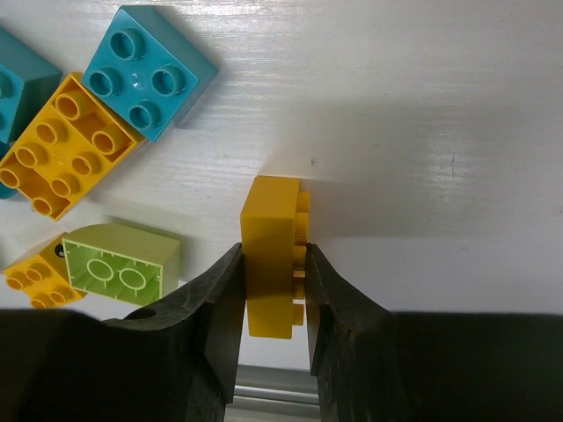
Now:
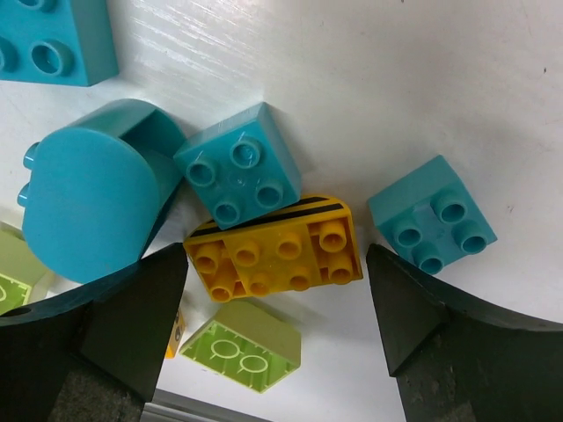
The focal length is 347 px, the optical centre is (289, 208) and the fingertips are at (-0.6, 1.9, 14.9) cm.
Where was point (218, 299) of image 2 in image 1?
[44, 213]
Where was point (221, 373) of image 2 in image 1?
[114, 297]
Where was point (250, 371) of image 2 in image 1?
[134, 289]
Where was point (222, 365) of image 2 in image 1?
[104, 287]
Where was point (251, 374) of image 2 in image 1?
[135, 292]
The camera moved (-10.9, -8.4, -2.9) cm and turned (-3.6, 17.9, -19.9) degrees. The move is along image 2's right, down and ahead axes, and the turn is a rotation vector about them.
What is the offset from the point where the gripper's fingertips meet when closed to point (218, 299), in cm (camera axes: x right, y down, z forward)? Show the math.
Match in image 1: (44, 213)
Lens distortion: small
With the camera's turn undone = (44, 213) rotated by (3.6, -17.9, 19.9) degrees = (-151, 51)
Parallax in x = -151 − 218 = -369 px
Pixels from centre = -151 − 289 = -440 px
Depth = (focal length × move right − pixels from centre × move ahead) ÷ parallax = (347 × (-10.9) − (-440) × (-2.9)) ÷ (-369) = (-3782.3 − 1276) ÷ (-369) = -5058.3 ÷ (-369) = 13.7 cm
Right of the camera = (x − centre x) × depth ÷ focal length = (218 − 289) × 13.7 ÷ 347 = -2.8 cm
Down from the camera = (y − centre y) × depth ÷ focal length = (299 − 208) × 13.7 ÷ 347 = 3.6 cm
Offset = (right, down, depth) − fingertips = (-2.8, 3.6, 13.7) − (-0.6, 1.9, 14.9) = (-2.2, 1.7, -1.2) cm
Between the fingers? maybe
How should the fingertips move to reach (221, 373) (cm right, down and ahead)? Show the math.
Match in image 1: (114, 297)
Lens distortion: small
With the camera's turn undone = (114, 297) rotated by (3.6, -17.9, 19.9) degrees = (-73, 192)
Parallax in x = -73 − 221 = -294 px
Pixels from centre = -73 − 289 = -362 px
Depth = (focal length × move right − pixels from centre × move ahead) ÷ parallax = (347 × (-10.9) − (-362) × (-2.9)) ÷ (-294) = (-3782.3 − 1049.8) ÷ (-294) = -4832.1 ÷ (-294) = 16.4 cm
Right of the camera = (x − centre x) × depth ÷ focal length = (221 − 289) × 16.4 ÷ 347 = -3.2 cm
Down from the camera = (y − centre y) × depth ÷ focal length = (373 − 208) × 16.4 ÷ 347 = 7.8 cm
Offset = (right, down, depth) − fingertips = (-3.2, 7.8, 16.4) − (-0.6, 1.9, 14.9) = (-2.6, 5.9, 1.5) cm
Between the fingers? no
